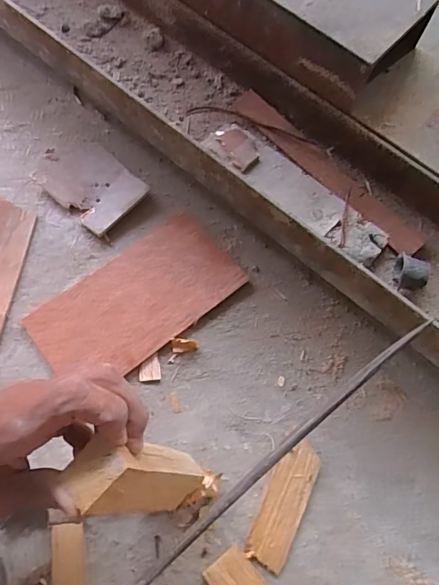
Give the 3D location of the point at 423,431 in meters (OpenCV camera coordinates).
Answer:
(0.185, 0.126, 0.423)

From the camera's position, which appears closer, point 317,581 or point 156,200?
point 317,581

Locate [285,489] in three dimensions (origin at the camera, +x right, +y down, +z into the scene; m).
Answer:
(0.056, 0.165, 0.392)

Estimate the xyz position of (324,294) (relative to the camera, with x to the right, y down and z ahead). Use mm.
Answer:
(104, 2, 462)

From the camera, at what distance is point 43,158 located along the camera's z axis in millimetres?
501

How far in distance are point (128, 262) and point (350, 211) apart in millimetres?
216

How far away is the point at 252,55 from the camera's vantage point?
45.5 cm

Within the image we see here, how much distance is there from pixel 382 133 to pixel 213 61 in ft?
0.641

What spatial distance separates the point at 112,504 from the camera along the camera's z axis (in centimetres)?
26.6

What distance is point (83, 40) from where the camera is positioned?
50.7cm

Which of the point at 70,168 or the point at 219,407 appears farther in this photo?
the point at 70,168

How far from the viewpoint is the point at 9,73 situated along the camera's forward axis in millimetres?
543

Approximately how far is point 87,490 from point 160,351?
0.188m

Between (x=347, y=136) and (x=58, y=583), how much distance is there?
45.2cm

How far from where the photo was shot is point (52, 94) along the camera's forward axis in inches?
21.04

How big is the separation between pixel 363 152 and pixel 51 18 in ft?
1.236

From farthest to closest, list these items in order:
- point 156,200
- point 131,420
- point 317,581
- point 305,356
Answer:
point 156,200 > point 305,356 > point 317,581 > point 131,420

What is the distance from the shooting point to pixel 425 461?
414mm

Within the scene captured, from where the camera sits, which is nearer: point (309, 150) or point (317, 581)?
point (317, 581)

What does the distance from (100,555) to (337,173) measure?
39.5cm

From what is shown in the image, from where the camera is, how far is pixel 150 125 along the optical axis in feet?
1.466

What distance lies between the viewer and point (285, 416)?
0.419m

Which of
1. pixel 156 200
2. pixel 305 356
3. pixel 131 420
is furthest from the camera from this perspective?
pixel 156 200
